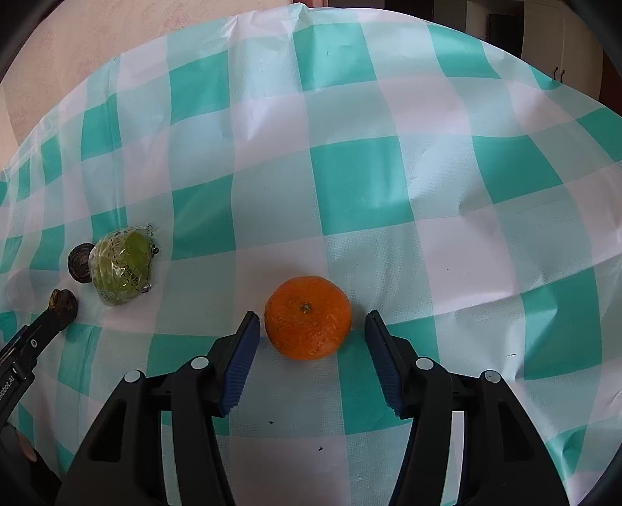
The distance from the camera to the point at column 491, row 354 is 10cm.
For the point at column 372, row 128 versus the point at column 221, row 144, the deeper object is the point at column 221, row 144.
The point at column 296, row 363 has a depth from the camera of 12cm.
As far as I can tell, the point at column 405, row 262 is 13cm from the camera.
The estimated depth of the point at column 403, row 448 from the camera is 8cm.
From the point at column 403, row 448 to the point at column 491, row 354 it is 7cm.
The point at column 166, row 328 has a depth from the camera of 13cm.
